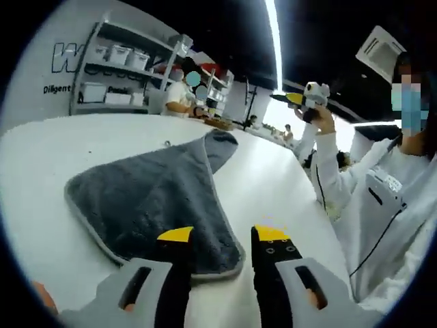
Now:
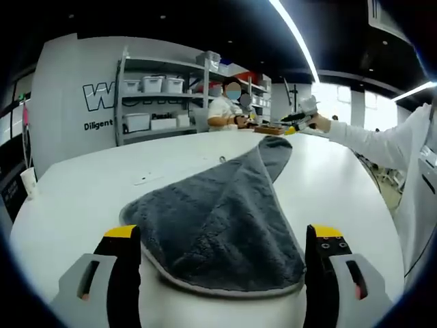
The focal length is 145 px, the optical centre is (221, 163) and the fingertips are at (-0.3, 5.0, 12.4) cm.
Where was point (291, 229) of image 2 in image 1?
[227, 219]
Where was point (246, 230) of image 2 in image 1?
[183, 214]
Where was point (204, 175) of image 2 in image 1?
[148, 156]
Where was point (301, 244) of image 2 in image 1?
[238, 237]
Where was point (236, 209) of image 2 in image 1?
[175, 192]
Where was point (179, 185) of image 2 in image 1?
[123, 163]
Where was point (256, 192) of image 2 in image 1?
[195, 179]
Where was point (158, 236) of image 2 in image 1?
[100, 212]
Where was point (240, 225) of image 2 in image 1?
[178, 208]
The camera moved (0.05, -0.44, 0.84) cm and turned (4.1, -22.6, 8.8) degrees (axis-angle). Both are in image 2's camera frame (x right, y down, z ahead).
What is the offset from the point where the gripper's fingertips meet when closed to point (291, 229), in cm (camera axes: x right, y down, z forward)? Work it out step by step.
Same point in image 1: (227, 219)
Lens distortion: too large to triangulate
Depth by eye ≈ 18.0 cm
Right of the camera ≈ 10.4 cm
Down from the camera ≈ 9.6 cm
From the fingertips = (right, down, depth) - fingertips = (10.4, 9.6, 18.0) - (-0.3, 5.0, 12.4) = (10.7, 4.6, 5.6) cm
Would the fingertips close on that exact spot? no
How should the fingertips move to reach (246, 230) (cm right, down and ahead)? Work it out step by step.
Same point in image 1: (183, 214)
Lens distortion: small
Without the rotation = (183, 214) rotated by (-4.1, 22.6, -8.8) degrees = (250, 226)
Disparity in x = 250 - 246 = 4 px, too small to triangulate
Depth by eye ≈ 17.0 cm
Right of the camera ≈ 3.3 cm
Down from the camera ≈ 8.5 cm
From the fingertips = (right, down, depth) - fingertips = (3.3, 8.5, 17.0) - (-0.3, 5.0, 12.4) = (3.6, 3.5, 4.6) cm
Would the fingertips close on that exact spot? no
